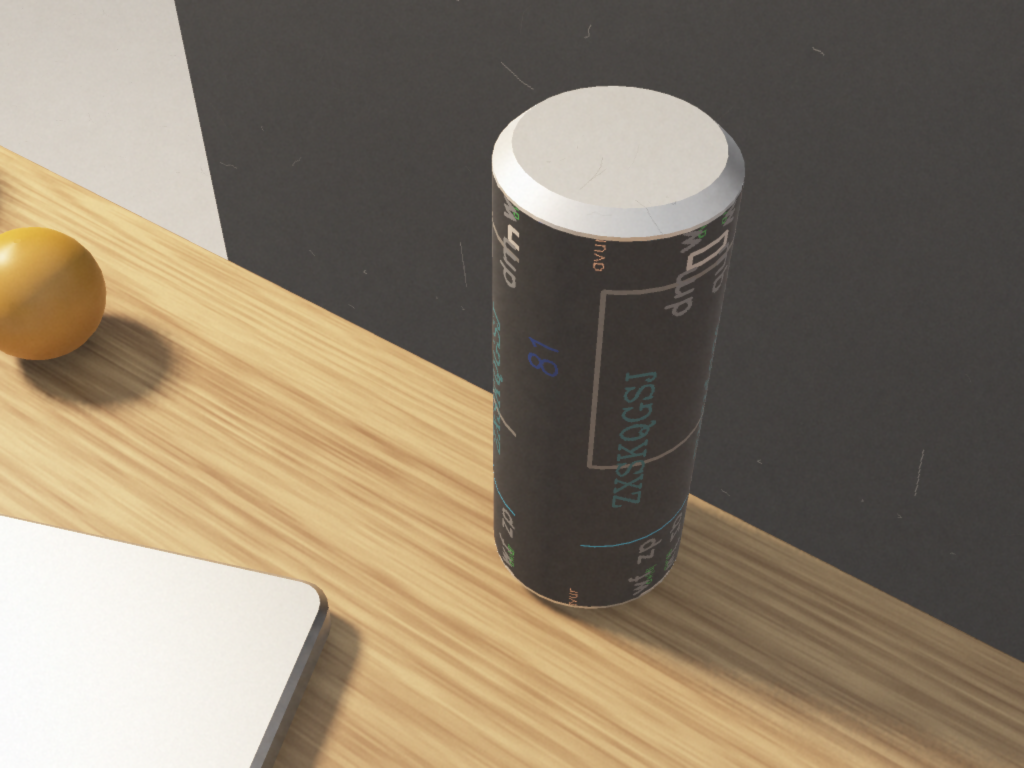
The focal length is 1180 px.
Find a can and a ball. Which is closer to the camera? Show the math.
Can: at (604, 333), depth ≈ 24.8 cm
Ball: at (47, 293), depth ≈ 36.4 cm
Compare the depths: 24.8 < 36.4
Closer: can
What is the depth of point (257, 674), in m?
0.295
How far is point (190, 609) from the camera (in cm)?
30.9
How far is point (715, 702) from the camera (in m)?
0.304
